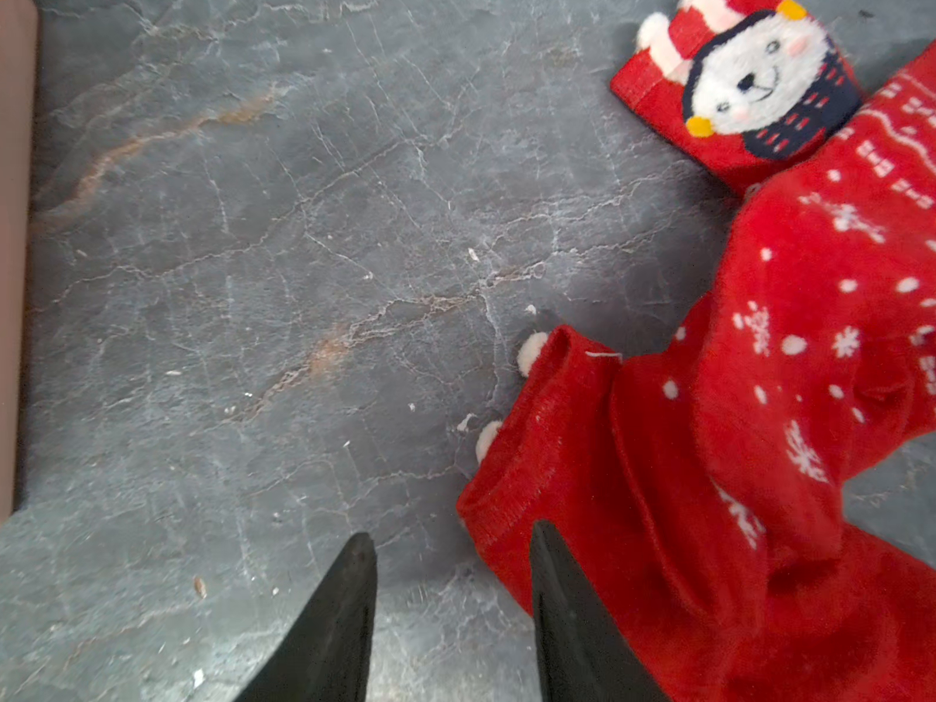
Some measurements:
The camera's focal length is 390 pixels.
Relative to the white bear-face cuff near column 757, row 85, is a rightward gripper move in the camera view a move away from or toward it? Format: JSON
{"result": "toward"}
Would a line sliding down from the top of the photo reach the white bear-face cuff near column 757, row 85 before the snowflake sock near column 867, row 274? Format: JSON
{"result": "yes"}
If I slice the image with a vertical cut through the gripper, which piece, left or right, would not contain the snowflake sock near column 867, row 274? Format: JSON
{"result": "left"}
Where would the snowflake sock near column 867, row 274 land, top or bottom, once the image is given a quarter-turn clockwise? Format: JSON
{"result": "bottom"}
Would it be false to say the plain red cuff near column 563, row 474 is to the right of the white bear-face cuff near column 757, row 85 from the camera's view? Format: JSON
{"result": "yes"}
